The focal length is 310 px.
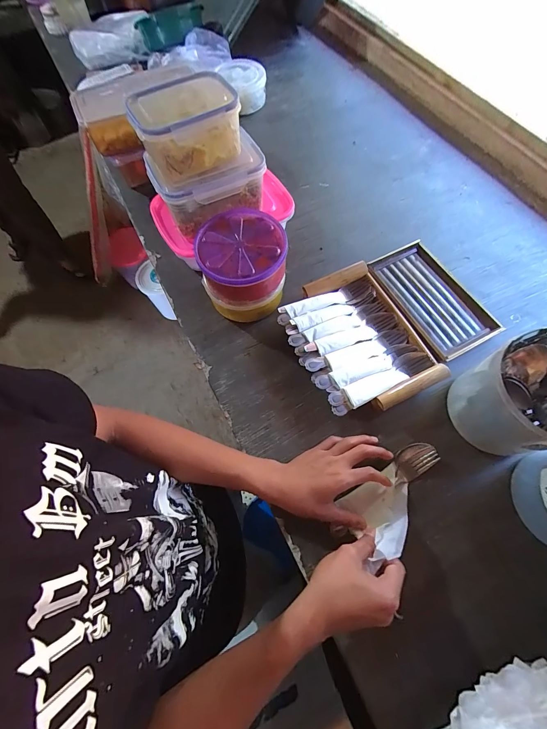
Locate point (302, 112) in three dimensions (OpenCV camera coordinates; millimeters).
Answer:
(76, -653, 794)

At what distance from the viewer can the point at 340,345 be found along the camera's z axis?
497mm

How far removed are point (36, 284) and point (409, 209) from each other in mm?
2085

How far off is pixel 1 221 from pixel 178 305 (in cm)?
180.7

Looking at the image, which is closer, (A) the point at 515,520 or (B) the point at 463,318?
(A) the point at 515,520

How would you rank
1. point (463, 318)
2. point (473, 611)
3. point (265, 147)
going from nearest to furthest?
point (473, 611) < point (463, 318) < point (265, 147)

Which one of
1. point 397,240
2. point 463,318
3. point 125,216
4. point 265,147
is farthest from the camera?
point 125,216

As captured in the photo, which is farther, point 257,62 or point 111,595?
point 257,62

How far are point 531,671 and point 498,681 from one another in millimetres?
40

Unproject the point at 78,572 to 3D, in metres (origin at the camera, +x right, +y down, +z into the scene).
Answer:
(-0.133, 0.141, 0.208)

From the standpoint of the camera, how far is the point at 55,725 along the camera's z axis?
0.165 meters

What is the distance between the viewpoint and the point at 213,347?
528 millimetres

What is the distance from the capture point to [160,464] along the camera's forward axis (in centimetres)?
38.8

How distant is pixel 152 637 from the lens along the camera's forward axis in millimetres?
262

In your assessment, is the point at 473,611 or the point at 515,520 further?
the point at 515,520

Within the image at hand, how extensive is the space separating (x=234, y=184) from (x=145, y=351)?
1324mm

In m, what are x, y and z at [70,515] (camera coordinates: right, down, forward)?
(-0.146, 0.109, 0.221)

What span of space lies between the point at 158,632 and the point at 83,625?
0.335 feet

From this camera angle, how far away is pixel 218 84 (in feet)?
1.425

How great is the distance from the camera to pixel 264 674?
0.293m

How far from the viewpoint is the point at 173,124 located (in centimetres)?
39.6

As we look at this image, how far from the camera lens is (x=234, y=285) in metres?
0.446

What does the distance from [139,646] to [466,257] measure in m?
0.745
